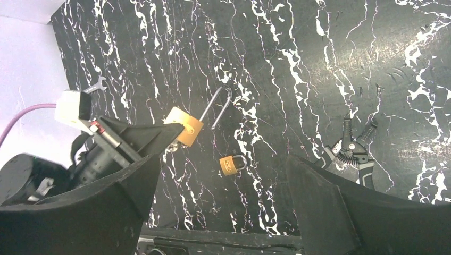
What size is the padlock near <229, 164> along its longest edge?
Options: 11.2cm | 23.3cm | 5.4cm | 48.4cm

5.4cm

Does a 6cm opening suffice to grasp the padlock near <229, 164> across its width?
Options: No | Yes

Yes

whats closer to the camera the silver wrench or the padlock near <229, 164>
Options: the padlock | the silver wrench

the padlock

